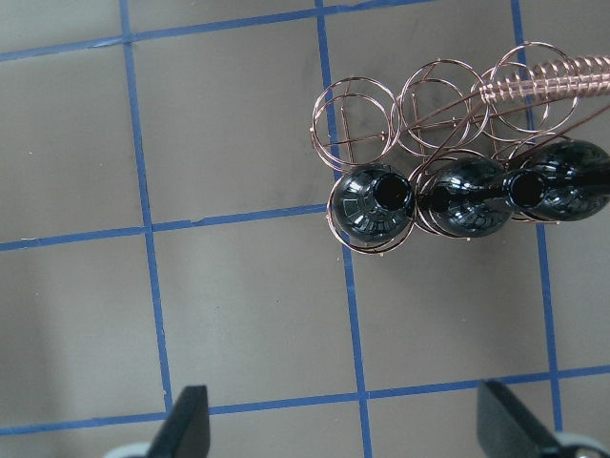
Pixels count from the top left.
Quick one: depth of the spot at <19, 131>?
(a) 295 millimetres (b) 556 millimetres
b
The spot at <567, 163>: more than 470 millimetres from the lens or not?
(a) No (b) Yes
a
What is the distance between the spot at <19, 131> and the spot at <564, 297>, measured point to point?
(a) 714 millimetres (b) 369 millimetres (c) 99 millimetres (d) 191 millimetres
a
what is distance of the spot at <5, 362> to the camera
(a) 565 millimetres (b) 363 millimetres (c) 880 millimetres
a
Range to the spot at <564, 297>?
(a) 543 millimetres (b) 344 millimetres
a
How far away from the viewer does the spot at <303, 344> sit?
(a) 381 millimetres (b) 554 millimetres
b
What is the distance between the camera and the spot at <475, 373>?
(a) 1162 millimetres (b) 549 millimetres
b
Depth to the spot at <520, 273>, please.
(a) 832 millimetres (b) 543 millimetres
b
